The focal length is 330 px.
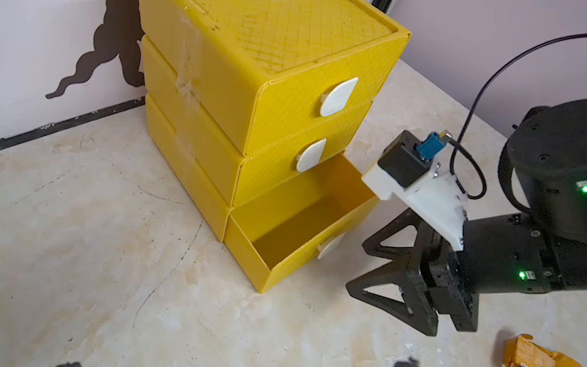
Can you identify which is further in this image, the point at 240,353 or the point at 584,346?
the point at 584,346

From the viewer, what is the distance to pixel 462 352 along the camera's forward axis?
41.5 centimetres

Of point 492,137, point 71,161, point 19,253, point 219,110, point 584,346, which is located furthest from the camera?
point 492,137

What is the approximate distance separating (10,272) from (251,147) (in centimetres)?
28.8

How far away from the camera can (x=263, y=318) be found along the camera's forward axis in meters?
0.359

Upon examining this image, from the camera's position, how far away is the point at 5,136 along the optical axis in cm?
40.1

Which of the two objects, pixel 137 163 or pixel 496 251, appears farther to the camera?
pixel 137 163

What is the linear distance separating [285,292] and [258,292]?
0.107ft

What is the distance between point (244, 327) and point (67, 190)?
0.270m

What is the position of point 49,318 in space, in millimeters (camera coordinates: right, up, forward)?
(-244, -127, 285)

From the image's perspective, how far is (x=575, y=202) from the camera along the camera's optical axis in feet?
0.770

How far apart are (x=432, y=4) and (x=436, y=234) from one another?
26.03 inches

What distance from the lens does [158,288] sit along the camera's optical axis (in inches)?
13.36

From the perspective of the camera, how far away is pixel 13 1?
336 mm

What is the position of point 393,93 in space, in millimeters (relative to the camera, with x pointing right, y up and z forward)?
(184, 163, 705)

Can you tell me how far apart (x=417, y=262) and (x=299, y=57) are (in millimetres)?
180

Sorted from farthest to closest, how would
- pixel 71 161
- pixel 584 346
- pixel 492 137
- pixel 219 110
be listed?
1. pixel 492 137
2. pixel 584 346
3. pixel 71 161
4. pixel 219 110

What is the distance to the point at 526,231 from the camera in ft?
0.925

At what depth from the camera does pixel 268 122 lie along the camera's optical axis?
269 mm

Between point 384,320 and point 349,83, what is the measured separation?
0.259 m

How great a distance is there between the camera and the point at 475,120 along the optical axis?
28.73 inches

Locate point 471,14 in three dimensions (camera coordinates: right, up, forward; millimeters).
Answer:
(346, 319, 768)
